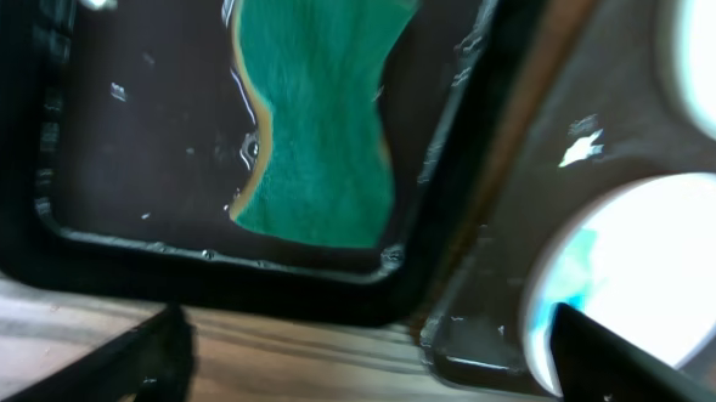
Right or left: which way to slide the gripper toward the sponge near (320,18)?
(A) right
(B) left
B
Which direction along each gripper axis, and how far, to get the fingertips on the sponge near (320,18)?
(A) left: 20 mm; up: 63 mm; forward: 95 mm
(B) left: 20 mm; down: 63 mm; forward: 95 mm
A
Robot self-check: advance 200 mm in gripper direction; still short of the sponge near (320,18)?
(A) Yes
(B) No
B
